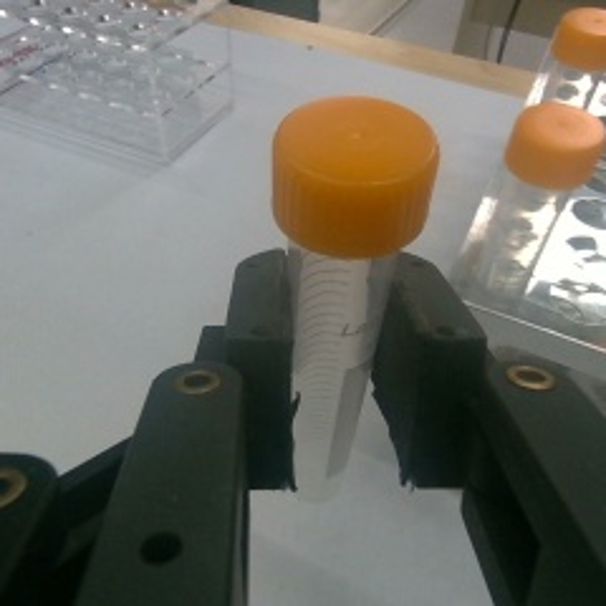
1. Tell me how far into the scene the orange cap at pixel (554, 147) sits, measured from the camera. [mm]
about 123 mm
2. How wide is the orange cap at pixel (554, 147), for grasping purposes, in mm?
about 19 mm
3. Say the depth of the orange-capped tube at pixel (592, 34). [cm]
about 16.5 cm
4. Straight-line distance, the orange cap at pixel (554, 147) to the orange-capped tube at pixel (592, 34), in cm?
about 7.1 cm
